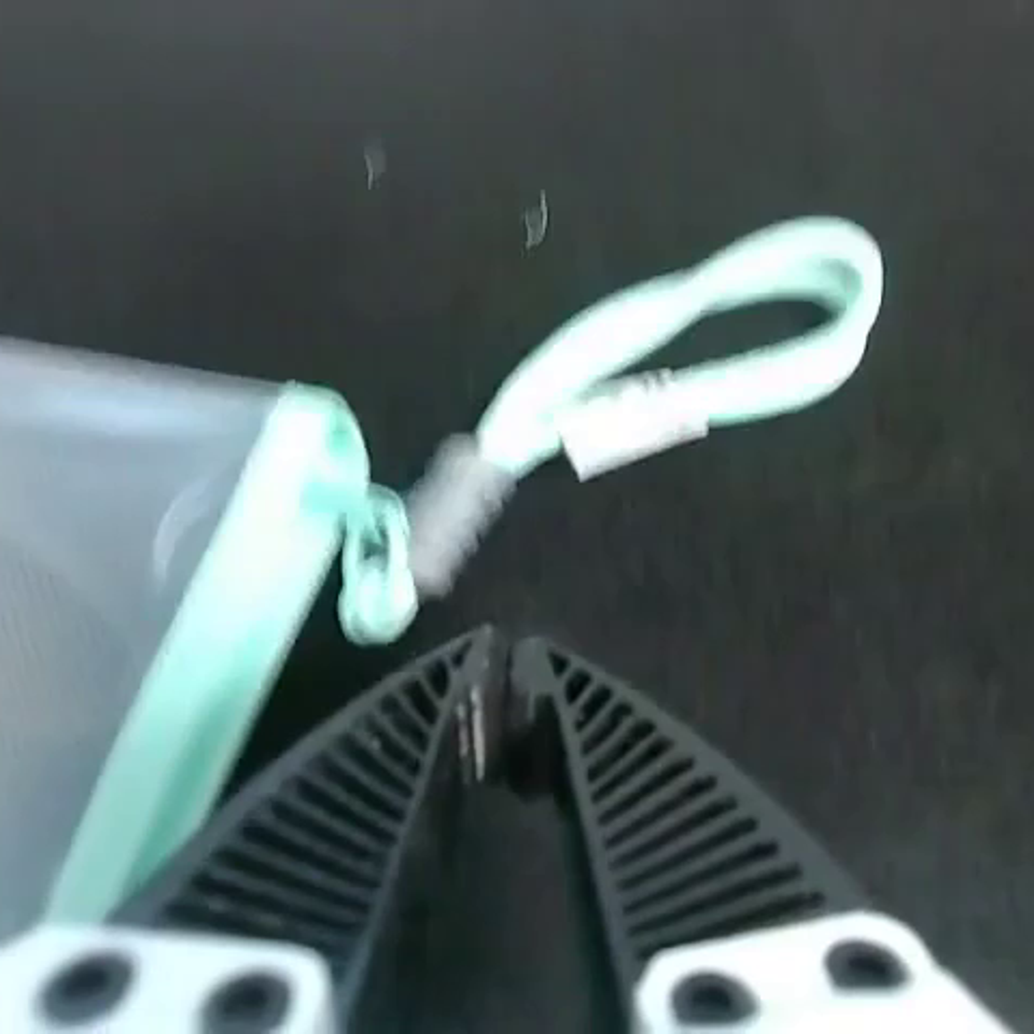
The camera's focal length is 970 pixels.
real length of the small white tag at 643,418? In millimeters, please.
30mm.
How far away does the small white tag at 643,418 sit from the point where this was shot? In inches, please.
8.8in.
